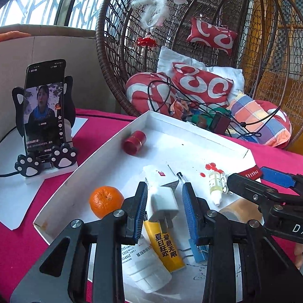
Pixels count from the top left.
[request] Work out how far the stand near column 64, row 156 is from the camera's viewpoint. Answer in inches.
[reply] Close to 6.5 in.
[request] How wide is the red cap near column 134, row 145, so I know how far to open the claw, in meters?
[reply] 0.029 m, roughly.
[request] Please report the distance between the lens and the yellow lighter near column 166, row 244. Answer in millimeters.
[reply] Estimated at 129 mm.
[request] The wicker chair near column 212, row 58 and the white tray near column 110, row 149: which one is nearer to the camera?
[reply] The white tray sits closer.
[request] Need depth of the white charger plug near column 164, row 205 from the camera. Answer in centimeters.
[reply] Around 12.7 cm.
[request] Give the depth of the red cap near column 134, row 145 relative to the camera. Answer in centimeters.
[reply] I'd estimate 23.1 cm.
